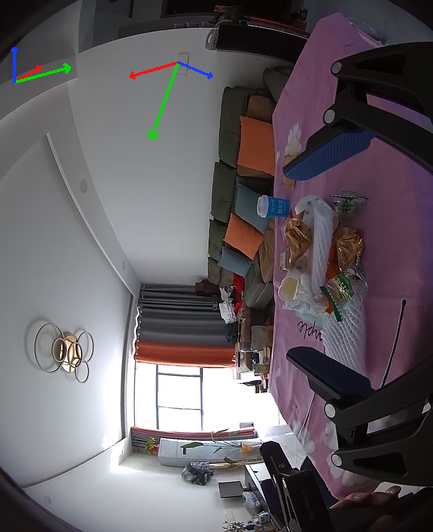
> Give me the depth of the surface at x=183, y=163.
1.85 m.
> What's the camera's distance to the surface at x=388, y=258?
0.19 m.
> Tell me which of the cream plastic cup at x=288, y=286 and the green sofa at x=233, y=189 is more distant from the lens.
The green sofa.
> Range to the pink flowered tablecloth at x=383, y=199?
0.19 m.
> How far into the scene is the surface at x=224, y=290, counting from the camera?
3.42 m.
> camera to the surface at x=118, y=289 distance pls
3.17 m.
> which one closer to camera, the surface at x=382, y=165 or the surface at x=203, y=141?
The surface at x=382, y=165.
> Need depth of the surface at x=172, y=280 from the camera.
4.06 m.
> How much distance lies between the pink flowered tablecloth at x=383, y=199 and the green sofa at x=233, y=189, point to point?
1.77 m.
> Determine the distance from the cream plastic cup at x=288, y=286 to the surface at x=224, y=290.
3.11 m.
